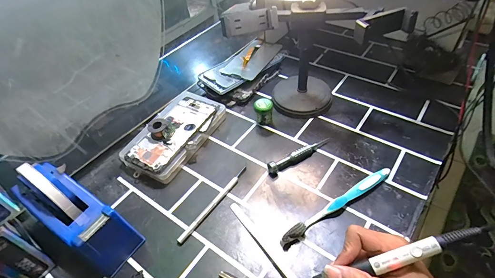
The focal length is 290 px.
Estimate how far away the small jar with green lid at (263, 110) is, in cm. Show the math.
Edge pixels: (263, 97), (263, 125)
Physical span across the view ≈ 4.7 cm
Span in pixels = 125 − 97 = 28 px
Depth = focal length × physical span / span in pixels = 290 × 4.7 / 28 = 48.7 cm
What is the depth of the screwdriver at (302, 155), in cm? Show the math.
Edge pixels: (267, 172), (329, 140)
Physical span across the view ≈ 10.5 cm
Span in pixels = √((329 − 267)² + (172 − 140)²) = 70 px
Depth = focal length × physical span / span in pixels = 290 × 10.5 / 70 = 43.5 cm
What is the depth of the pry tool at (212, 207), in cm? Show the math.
Edge pixels: (246, 168), (178, 243)
Physical span across the view ≈ 14.0 cm
Span in pixels = √((246 − 178)² + (243 − 168)²) = 101 px
Depth = focal length × physical span / span in pixels = 290 × 14.0 / 101 = 40.2 cm
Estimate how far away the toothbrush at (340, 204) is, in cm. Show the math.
Edge pixels: (281, 243), (388, 168)
Physical span across the view ≈ 17.1 cm
Span in pixels = √((388 − 281)² + (243 − 168)²) = 131 px
Depth = focal length × physical span / span in pixels = 290 × 17.1 / 131 = 37.9 cm
